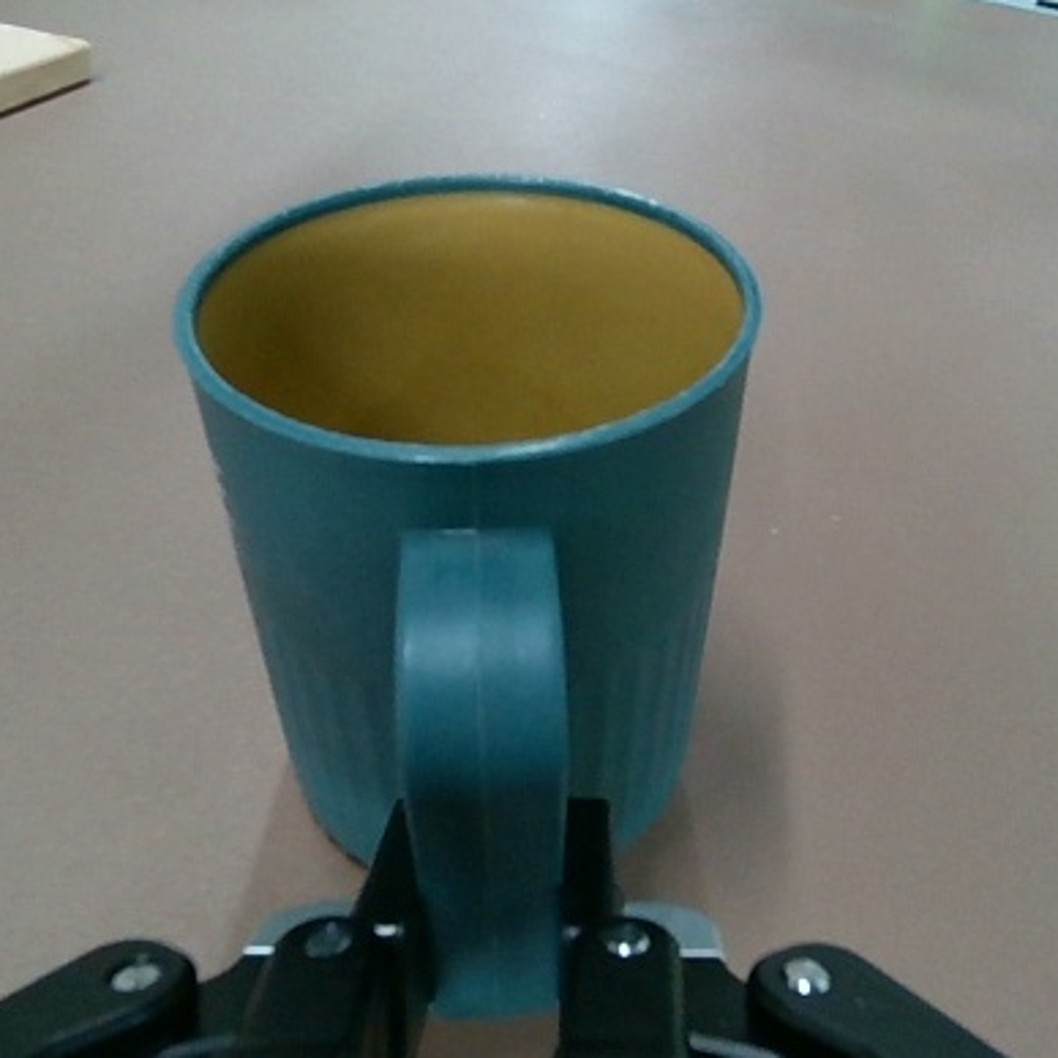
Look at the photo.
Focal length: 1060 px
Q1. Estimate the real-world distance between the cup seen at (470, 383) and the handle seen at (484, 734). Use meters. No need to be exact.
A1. About 0.09 m

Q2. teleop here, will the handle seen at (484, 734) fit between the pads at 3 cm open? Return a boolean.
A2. True

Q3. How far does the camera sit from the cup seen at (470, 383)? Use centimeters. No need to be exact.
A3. About 18 cm

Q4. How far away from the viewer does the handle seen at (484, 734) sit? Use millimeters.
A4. About 108 mm

